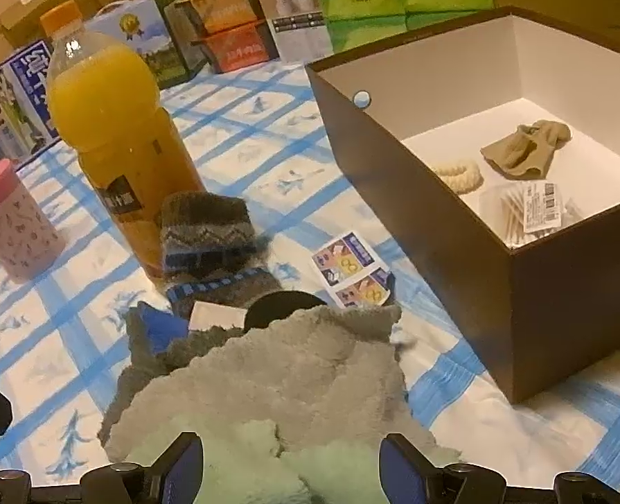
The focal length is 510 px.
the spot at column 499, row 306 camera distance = 24.8 cm
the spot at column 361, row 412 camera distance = 28.7 cm
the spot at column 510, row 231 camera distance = 38.1 cm
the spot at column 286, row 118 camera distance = 70.3 cm
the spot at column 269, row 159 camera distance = 62.0 cm
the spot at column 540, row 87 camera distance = 52.3 cm
